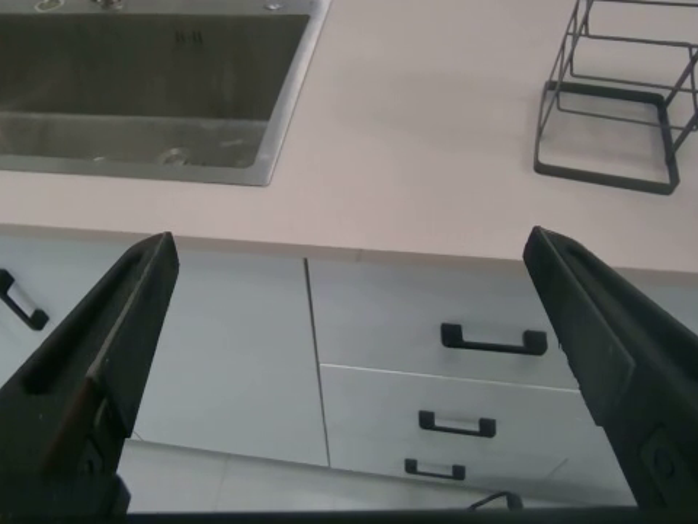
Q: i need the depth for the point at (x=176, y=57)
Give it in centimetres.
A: 76.0 cm
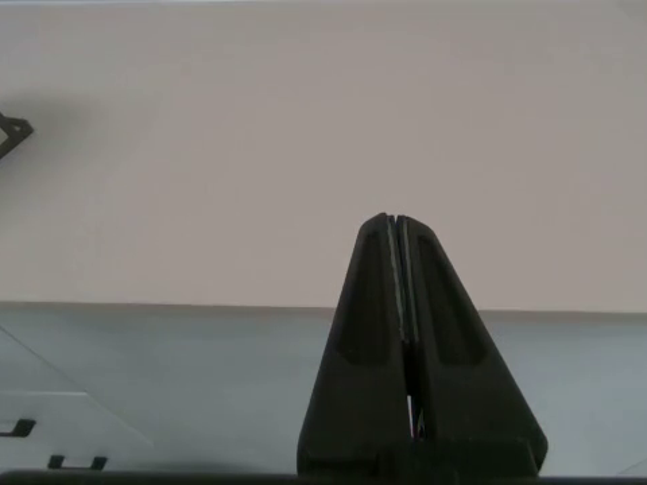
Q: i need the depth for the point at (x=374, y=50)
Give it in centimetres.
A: 62.6 cm
